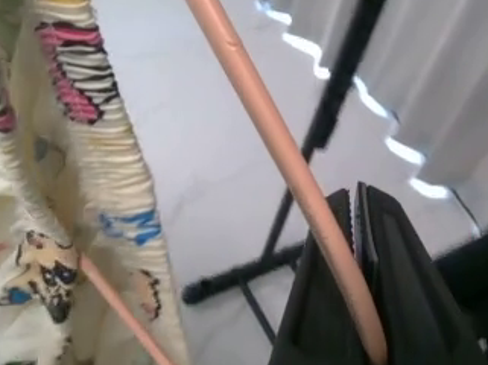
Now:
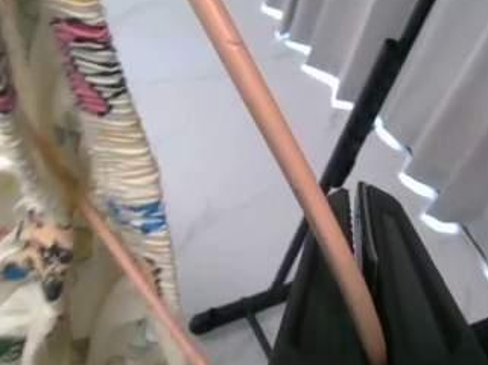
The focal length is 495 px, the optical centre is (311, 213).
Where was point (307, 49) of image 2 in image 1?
[289, 18]
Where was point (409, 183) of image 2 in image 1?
[396, 149]
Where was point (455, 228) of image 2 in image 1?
[444, 192]
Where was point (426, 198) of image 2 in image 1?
[414, 164]
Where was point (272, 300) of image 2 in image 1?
[264, 268]
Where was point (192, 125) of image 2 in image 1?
[175, 99]
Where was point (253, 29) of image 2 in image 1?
[232, 0]
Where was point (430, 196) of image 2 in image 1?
[418, 162]
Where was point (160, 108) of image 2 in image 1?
[142, 83]
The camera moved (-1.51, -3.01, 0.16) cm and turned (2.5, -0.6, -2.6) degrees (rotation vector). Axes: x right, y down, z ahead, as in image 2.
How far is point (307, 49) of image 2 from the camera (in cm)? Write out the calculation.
In image 1: (289, 18)
Lens distortion: small
With the camera's turn undone = (289, 18) rotated by (-2.5, 0.6, 2.6) degrees = (303, 42)
Shift in y = 42 - 49 = -7 px, too small to triangulate
Depth by eye ≈ 184.6 cm
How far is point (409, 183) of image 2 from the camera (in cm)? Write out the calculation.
In image 1: (396, 149)
Lens distortion: small
With the camera's turn undone = (396, 149) rotated by (-2.5, 0.6, 2.6) degrees = (403, 175)
Shift in y = 175 - 183 = -8 px, too small to triangulate
Depth by eye ≈ 161.2 cm
